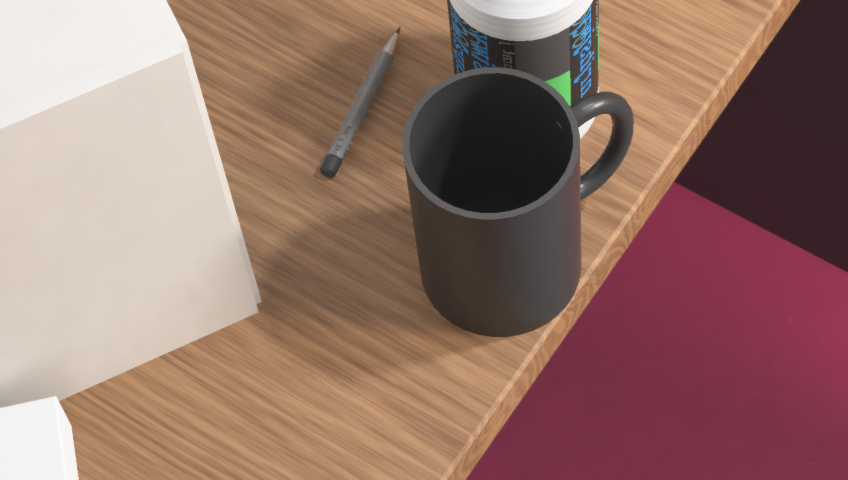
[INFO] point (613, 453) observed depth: 1.909 m
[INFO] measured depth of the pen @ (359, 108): 1.085 m
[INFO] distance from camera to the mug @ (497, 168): 1.037 m
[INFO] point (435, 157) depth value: 1.004 m
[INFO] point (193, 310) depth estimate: 1.015 m
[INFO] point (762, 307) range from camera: 1.967 m
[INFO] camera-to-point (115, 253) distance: 0.946 m
